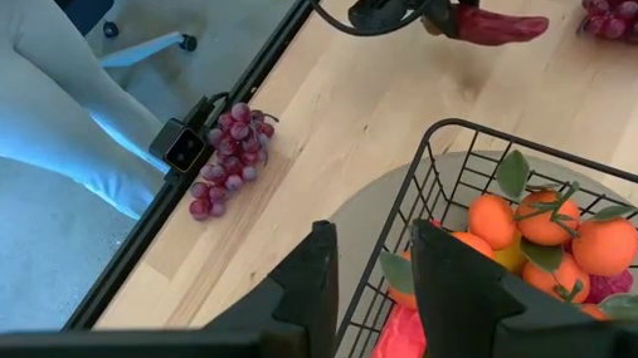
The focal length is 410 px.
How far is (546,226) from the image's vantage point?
28.9 cm

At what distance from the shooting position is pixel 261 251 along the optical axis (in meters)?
0.432

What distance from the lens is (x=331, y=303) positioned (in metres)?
0.086

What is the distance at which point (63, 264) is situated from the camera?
127.5cm

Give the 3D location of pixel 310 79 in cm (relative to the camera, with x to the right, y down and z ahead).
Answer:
(-1.0, -12.0, 48.9)

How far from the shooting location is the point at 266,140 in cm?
44.9

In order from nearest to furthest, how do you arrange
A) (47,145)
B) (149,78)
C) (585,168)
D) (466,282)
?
(466,282) → (585,168) → (47,145) → (149,78)

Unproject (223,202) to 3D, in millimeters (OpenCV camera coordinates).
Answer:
(-104, 26, 445)

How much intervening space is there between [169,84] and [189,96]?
0.105 meters

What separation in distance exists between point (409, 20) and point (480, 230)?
19.7cm

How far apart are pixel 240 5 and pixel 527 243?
1510 millimetres

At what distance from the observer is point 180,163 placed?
454 millimetres

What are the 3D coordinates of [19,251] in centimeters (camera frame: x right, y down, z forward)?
(-96.5, 23.6, 132.3)

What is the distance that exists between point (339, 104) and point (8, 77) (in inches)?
23.85

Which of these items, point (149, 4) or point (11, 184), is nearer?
point (11, 184)

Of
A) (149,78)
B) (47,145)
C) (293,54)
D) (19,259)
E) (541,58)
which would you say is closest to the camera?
(541,58)

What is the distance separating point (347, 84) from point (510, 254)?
0.263 meters

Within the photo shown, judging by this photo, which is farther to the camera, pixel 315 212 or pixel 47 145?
pixel 47 145

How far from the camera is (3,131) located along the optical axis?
2.364 ft

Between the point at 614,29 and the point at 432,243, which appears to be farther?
the point at 614,29

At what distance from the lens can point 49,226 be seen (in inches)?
52.42

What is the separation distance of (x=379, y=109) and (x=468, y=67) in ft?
0.366

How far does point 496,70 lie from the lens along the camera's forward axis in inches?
17.44
